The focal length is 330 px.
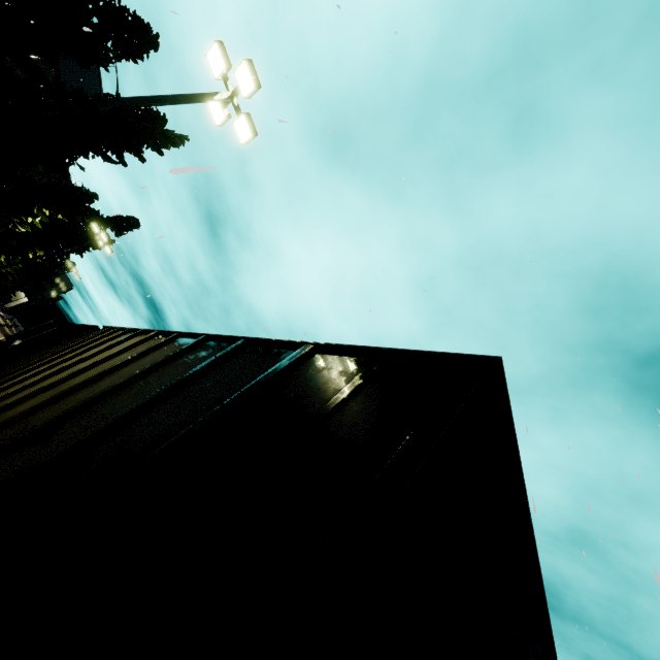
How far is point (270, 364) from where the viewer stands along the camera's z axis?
119 inches

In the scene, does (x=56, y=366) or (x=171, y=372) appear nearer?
(x=171, y=372)

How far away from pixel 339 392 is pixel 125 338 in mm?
6455

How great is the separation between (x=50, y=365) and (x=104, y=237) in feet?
75.8

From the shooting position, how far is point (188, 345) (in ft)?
14.4

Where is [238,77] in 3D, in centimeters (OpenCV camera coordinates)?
(-250, -691, 905)

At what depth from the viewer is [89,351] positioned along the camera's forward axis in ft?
24.3

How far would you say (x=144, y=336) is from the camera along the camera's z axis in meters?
6.20

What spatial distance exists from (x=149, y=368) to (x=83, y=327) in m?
12.4

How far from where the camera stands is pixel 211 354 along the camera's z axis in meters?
3.96

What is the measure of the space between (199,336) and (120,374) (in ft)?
3.79

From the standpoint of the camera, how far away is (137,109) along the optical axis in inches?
750

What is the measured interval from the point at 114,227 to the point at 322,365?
5023 cm

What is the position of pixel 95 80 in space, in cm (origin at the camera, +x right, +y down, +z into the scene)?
(-1576, -1673, 2217)

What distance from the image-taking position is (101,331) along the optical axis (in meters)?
9.47

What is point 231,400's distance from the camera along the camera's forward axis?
2.43 m

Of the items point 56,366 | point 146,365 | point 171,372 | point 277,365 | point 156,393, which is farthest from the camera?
point 56,366

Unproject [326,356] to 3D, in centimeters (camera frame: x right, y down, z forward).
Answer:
(-3, 22, 277)

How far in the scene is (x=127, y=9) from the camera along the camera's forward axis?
13094 mm

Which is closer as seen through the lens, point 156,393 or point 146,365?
point 156,393

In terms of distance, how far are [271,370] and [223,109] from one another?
1058cm

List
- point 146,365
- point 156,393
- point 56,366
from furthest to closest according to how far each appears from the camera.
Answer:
point 56,366 → point 146,365 → point 156,393
